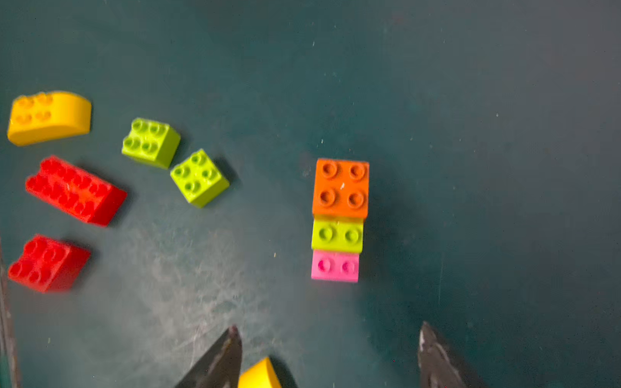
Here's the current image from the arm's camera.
Question: Looking from the camera, how much further away is the surface at (x=587, y=46) than the surface at (x=118, y=327)?
Answer: About 66 mm

Question: Quick one: depth of the surface at (x=439, y=233)?
Answer: About 221 mm

Question: The surface at (x=499, y=322) — depth?
Answer: About 197 mm

Question: what depth is the surface at (x=112, y=265) at
Answer: About 226 mm

Question: Need the farther of the surface at (x=387, y=307) and the surface at (x=597, y=97) from the camera.
Answer: The surface at (x=597, y=97)

Question: Straight-line distance, the surface at (x=387, y=307) to the surface at (x=439, y=233)?
Answer: About 75 mm

Question: So how far is the surface at (x=597, y=97) from the surface at (x=118, y=327)?
Answer: About 493 mm

